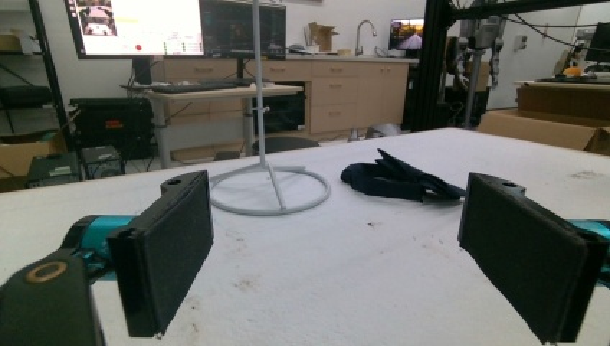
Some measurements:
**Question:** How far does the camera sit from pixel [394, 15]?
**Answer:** 3.56m

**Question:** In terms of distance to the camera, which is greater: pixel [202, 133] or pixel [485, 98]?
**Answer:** pixel [485, 98]

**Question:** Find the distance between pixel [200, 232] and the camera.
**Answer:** 0.09m

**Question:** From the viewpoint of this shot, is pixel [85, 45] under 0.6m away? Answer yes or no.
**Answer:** no

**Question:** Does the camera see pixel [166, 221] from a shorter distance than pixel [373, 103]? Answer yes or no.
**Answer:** yes

